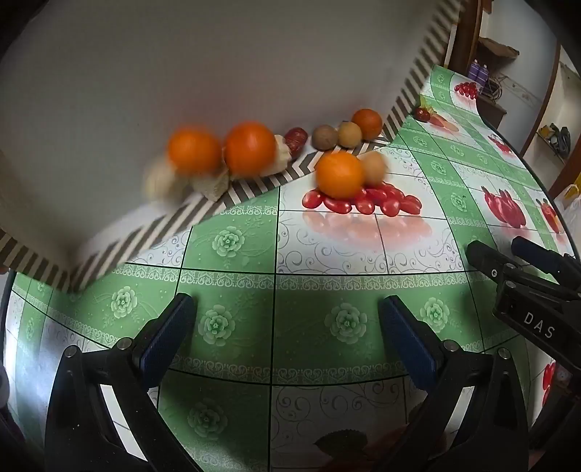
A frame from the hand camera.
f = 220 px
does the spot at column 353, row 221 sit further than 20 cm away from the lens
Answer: no
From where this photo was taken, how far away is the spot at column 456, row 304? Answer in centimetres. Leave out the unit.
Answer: 11.0
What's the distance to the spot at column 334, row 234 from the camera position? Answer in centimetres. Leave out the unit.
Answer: 14.0
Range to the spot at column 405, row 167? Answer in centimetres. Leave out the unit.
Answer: 18.4
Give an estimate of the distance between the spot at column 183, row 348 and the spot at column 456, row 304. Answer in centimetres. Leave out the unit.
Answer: 16.4
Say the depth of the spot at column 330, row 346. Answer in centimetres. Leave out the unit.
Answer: 10.0
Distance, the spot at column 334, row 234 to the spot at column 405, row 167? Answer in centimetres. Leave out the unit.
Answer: 11.3
